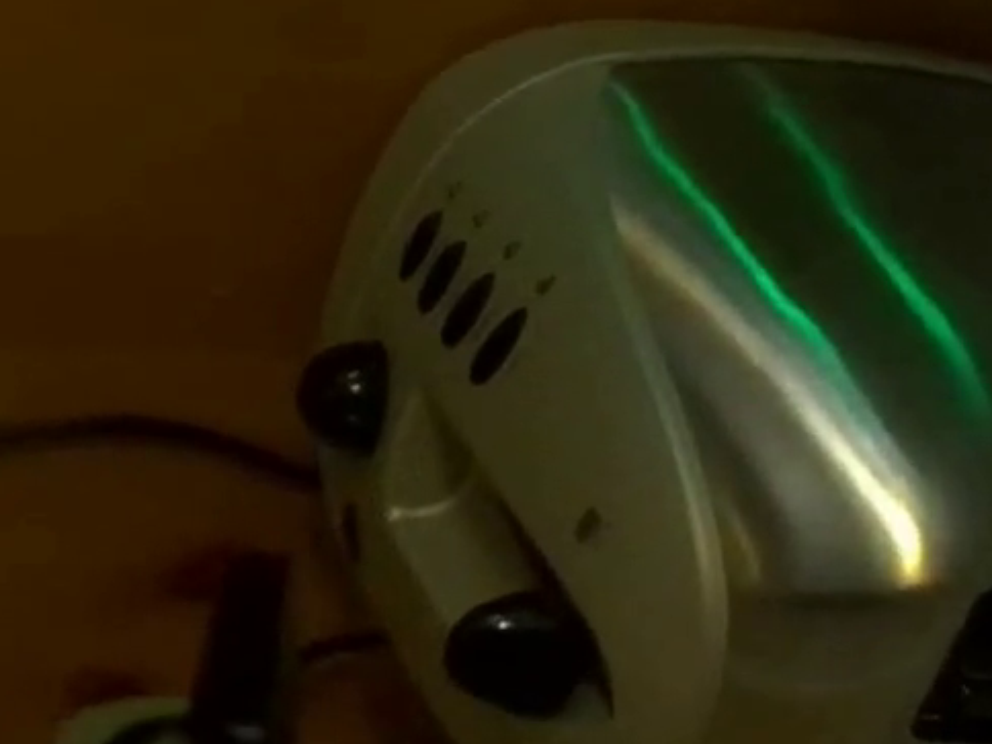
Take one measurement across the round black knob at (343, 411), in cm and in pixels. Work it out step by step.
Real span ≈ 2.3 cm
Edges: (343, 345), (343, 449)
Apparent span = 449 − 345 = 104 px
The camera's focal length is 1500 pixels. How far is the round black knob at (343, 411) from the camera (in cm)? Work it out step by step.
Distance = focal length × real span / apparent span = 1500 × 2.3 / 104 = 33.2 cm
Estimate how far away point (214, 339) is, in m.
0.395
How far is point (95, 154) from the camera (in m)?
0.359
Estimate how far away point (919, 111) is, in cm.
32.9
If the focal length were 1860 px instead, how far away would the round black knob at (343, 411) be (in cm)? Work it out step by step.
Distance = focal length × real span / apparent span = 1860 × 2.3 / 104 = 41.1 cm
